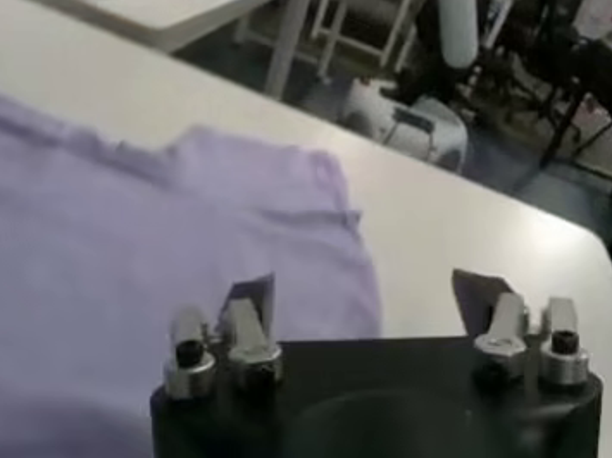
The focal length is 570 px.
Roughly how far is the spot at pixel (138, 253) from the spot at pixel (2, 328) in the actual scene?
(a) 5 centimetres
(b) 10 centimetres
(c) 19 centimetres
b
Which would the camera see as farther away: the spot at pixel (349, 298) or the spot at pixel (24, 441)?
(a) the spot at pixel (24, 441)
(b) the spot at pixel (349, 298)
b
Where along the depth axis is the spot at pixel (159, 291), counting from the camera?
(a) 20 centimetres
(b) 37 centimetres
b
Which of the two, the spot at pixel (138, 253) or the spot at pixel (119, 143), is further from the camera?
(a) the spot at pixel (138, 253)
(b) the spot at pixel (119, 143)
b
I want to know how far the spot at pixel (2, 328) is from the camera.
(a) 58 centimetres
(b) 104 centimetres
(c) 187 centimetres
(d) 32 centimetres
d
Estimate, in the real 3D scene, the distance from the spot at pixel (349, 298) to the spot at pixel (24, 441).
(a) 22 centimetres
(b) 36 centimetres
a
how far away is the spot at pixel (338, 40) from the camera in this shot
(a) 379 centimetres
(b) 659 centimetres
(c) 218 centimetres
a
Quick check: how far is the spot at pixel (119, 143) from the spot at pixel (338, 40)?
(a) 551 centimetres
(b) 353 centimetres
b
